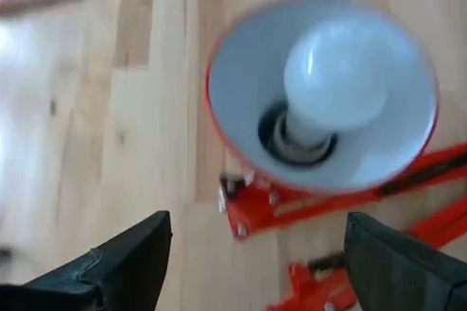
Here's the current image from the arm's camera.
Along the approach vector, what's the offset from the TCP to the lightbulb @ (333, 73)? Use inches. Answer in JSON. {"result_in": 2.3}
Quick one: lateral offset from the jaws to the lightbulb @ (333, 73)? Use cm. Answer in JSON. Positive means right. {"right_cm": 3.9}
